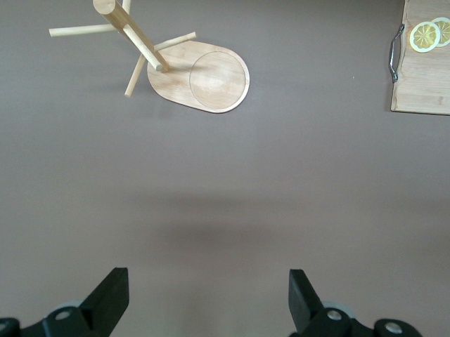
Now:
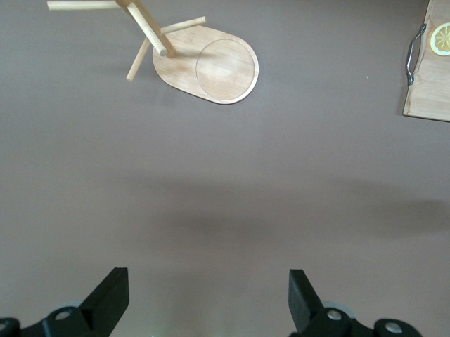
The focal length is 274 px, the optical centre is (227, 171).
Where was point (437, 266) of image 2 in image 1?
[439, 255]
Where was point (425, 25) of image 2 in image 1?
[403, 25]
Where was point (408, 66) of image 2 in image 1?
[391, 64]
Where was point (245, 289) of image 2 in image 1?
[252, 292]
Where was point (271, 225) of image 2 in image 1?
[273, 227]
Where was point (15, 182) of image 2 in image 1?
[21, 202]
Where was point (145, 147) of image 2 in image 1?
[145, 159]
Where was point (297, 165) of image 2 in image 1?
[293, 166]
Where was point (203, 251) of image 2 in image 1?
[209, 257]
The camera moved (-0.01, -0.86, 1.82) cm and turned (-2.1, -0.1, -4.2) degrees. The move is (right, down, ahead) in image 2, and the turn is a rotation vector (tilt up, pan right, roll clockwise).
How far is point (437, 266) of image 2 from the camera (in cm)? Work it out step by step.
In image 1: (439, 255)
Lens distortion: small
Without the rotation = (439, 255) rotated by (2.1, 0.1, 4.2) degrees = (431, 259)
Shift in y = 259 - 266 = -7 px, too small to triangulate
Depth: about 63.3 cm
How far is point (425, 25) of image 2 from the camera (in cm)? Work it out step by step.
In image 1: (403, 25)
Lens distortion: small
Without the rotation = (403, 25) rotated by (2.1, 0.1, 4.2) degrees = (418, 25)
Shift in x = 418 - 425 = -7 px, too small to triangulate
Depth: about 53.8 cm
